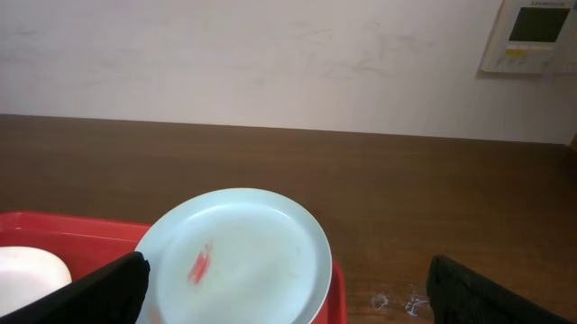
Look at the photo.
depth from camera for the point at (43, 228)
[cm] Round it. 33
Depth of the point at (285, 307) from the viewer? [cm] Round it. 25
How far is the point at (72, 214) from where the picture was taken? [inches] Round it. 14
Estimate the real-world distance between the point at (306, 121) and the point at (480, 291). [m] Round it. 0.56
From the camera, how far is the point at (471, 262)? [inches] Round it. 13
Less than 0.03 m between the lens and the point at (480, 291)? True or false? false
